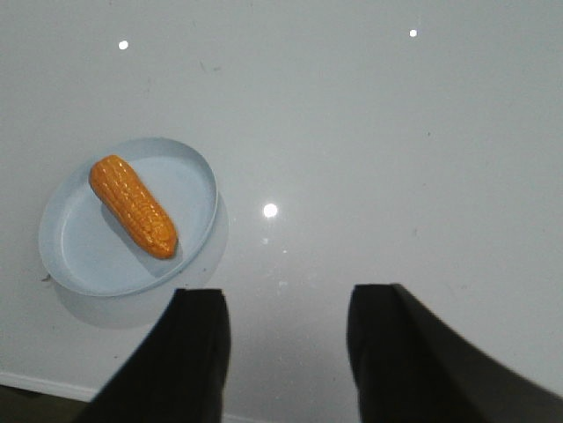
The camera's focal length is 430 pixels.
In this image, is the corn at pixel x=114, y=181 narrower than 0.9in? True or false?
False
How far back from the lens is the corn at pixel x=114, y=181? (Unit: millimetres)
Maybe 428mm.
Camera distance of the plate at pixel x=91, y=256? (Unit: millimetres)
It's about 434mm away.
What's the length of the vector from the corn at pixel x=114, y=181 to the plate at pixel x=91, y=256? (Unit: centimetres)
Close to 7.9cm.
